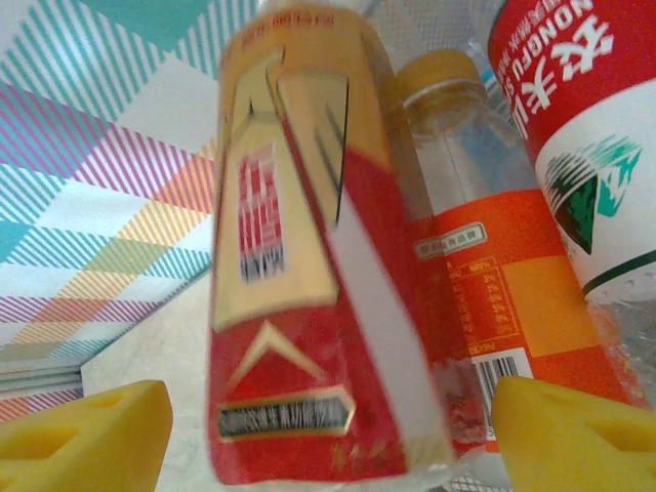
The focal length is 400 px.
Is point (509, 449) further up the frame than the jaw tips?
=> no
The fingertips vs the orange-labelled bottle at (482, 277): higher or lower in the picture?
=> lower
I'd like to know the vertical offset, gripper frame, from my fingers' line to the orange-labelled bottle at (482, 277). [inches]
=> up: 0.3 inches
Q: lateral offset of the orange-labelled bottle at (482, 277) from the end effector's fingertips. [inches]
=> right: 1.9 inches
